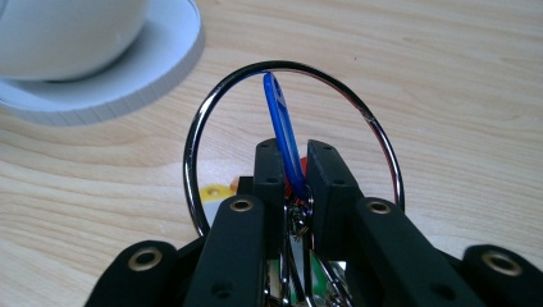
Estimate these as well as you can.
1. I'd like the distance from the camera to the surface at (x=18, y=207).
approx. 157 mm
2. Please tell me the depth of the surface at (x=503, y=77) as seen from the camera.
approx. 211 mm
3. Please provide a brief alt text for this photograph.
A black gripper reaches toward a metal ring holding colourful tags on a light wooden surface.
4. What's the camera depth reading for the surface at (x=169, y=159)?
approx. 173 mm
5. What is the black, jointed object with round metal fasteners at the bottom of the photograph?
It is a gripper.
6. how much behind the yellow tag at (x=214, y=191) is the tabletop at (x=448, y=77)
approx. 49 mm
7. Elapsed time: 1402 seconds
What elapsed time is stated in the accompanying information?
The stated elapsed time is 1402 seconds.
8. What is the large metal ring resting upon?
The metal ring is resting upon a surface with a light wood grain.
